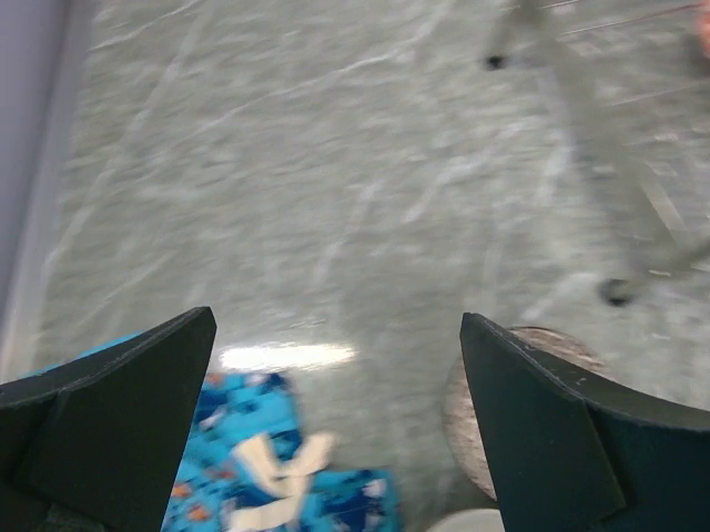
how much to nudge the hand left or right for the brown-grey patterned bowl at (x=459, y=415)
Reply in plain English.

Close to 7.2 cm to the right.

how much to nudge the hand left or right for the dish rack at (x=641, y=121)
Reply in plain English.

Close to 28.7 cm to the right.

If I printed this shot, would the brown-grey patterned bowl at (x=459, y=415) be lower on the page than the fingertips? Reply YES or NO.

YES.

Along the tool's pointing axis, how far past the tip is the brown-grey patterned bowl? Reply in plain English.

Something like 2.2 cm.

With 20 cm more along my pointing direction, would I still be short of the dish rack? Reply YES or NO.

YES.

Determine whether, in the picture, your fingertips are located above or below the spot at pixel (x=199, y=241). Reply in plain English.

In the picture, the fingertips are below the spot at pixel (x=199, y=241).

